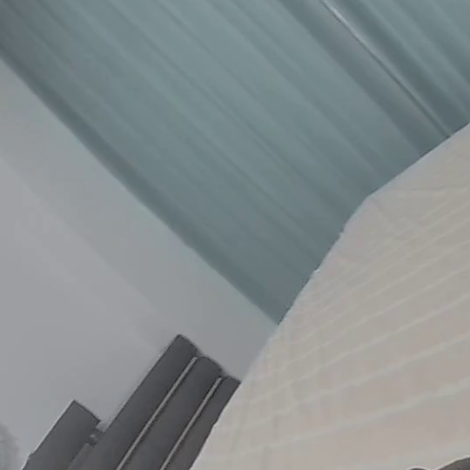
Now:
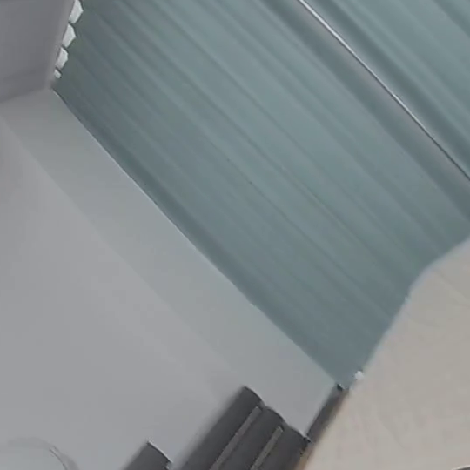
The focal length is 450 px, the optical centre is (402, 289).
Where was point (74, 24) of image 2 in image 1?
out of view
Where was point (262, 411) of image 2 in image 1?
[200, 361]
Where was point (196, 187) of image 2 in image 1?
[123, 121]
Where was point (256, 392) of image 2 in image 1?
[192, 340]
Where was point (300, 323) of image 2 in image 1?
[240, 266]
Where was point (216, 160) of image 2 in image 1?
[142, 90]
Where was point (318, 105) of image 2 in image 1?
[248, 22]
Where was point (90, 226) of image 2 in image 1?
[11, 170]
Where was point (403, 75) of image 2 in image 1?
out of view
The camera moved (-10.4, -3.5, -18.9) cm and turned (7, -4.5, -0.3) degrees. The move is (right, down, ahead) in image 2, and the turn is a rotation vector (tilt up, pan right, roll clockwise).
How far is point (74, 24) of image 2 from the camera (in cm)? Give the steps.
Match in image 1: out of view, so can't triangulate
Depth by eye: about 212.4 cm
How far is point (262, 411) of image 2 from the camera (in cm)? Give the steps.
Match in image 1: (200, 361)
Lens distortion: too large to triangulate
Depth by eye: about 258.6 cm
